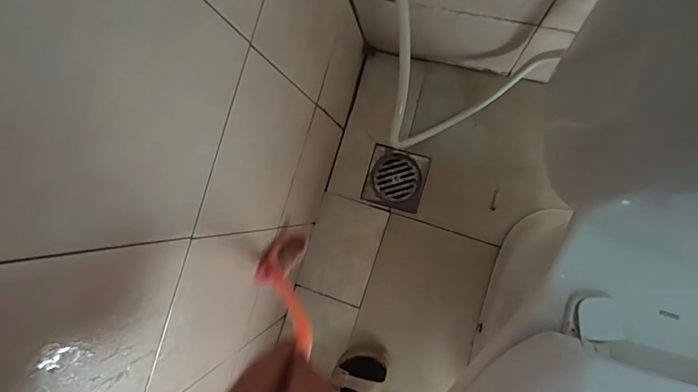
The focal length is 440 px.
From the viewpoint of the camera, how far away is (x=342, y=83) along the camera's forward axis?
0.786 meters

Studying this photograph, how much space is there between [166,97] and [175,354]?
28.7 cm

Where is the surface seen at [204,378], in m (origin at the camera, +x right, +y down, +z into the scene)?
(-0.188, 0.237, 0.564)

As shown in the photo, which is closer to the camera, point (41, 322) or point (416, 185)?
point (41, 322)

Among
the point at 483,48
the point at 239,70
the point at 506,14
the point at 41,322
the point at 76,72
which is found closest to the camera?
the point at 76,72

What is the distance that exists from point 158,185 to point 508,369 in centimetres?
37.8

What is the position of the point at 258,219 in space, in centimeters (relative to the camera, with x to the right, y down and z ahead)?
(-12.0, 3.1, 57.9)

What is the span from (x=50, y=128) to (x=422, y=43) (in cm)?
72.8

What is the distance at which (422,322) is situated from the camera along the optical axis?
33.50 inches

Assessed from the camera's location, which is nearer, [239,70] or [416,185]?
[239,70]

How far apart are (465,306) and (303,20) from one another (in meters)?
0.591

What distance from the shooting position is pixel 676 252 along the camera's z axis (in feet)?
1.383

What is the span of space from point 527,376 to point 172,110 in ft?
1.366

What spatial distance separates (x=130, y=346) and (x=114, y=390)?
39 millimetres

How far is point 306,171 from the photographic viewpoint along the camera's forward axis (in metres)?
0.728

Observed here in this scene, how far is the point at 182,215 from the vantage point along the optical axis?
1.323 feet

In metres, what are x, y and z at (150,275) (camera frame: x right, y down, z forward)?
(-0.175, 0.070, 0.384)

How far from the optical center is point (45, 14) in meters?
0.221

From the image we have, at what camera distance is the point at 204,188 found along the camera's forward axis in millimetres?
426

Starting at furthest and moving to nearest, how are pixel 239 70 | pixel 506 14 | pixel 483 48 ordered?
pixel 483 48, pixel 506 14, pixel 239 70

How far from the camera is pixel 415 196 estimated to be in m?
0.862

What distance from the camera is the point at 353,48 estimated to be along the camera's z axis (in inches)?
30.62
